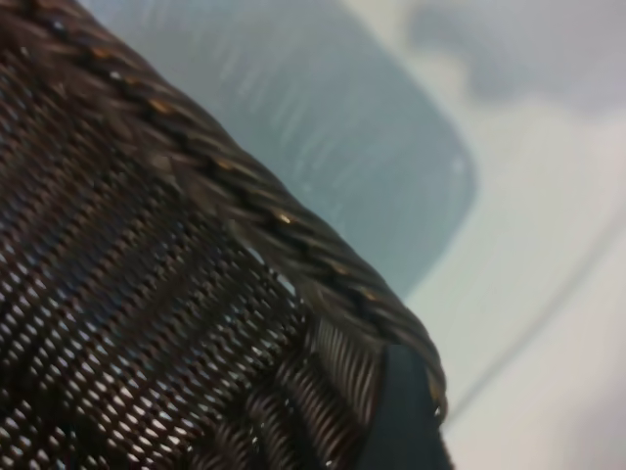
Judging by eye, the spot at (377,125) is 30 centimeters from the camera.
The camera sees the spot at (573,385) at a depth of 30 centimeters.
The picture puts the spot at (302,179) at a depth of 30 centimeters.
The estimated distance from the spot at (512,433) to the spot at (237,93) is 26 centimeters.
The spot at (512,433) is at a depth of 31 centimeters.
